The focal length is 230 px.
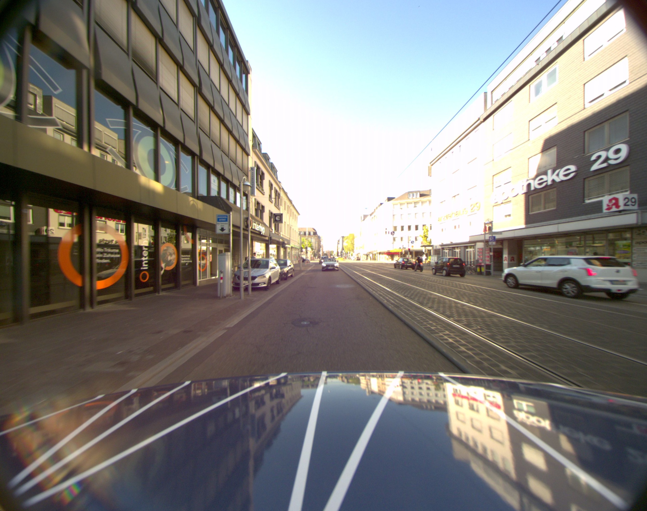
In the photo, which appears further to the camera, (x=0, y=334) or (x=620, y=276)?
(x=620, y=276)

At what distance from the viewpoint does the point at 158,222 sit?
8662mm

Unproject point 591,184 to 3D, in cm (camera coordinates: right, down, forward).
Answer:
(1669, -458, 1423)

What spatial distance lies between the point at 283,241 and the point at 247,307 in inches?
673

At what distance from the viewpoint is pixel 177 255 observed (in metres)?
10.0

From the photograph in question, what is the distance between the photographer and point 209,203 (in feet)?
37.5

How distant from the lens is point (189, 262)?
1122 cm

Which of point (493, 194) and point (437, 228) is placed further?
point (437, 228)

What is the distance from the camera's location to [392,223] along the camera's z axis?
204 ft

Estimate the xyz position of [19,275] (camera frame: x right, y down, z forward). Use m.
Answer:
(-6.51, 0.38, 4.85)

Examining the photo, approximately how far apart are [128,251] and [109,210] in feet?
5.56

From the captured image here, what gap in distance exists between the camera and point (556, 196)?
16.4m

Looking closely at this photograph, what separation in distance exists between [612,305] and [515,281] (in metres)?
3.14

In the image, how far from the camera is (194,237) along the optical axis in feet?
37.0

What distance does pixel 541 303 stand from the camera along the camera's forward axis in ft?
30.5

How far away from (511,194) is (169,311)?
1028 inches

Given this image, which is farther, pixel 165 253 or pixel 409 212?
pixel 409 212

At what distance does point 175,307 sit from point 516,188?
25.8m

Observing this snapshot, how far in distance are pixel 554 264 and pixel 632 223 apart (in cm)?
663

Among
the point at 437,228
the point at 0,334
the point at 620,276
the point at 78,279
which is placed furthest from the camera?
the point at 437,228

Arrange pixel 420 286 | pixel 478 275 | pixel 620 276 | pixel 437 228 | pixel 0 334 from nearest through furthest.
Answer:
pixel 0 334, pixel 620 276, pixel 420 286, pixel 478 275, pixel 437 228

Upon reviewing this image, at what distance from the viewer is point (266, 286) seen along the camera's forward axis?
10.2m

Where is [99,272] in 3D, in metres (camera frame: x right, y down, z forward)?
(-7.42, 0.46, 7.49)
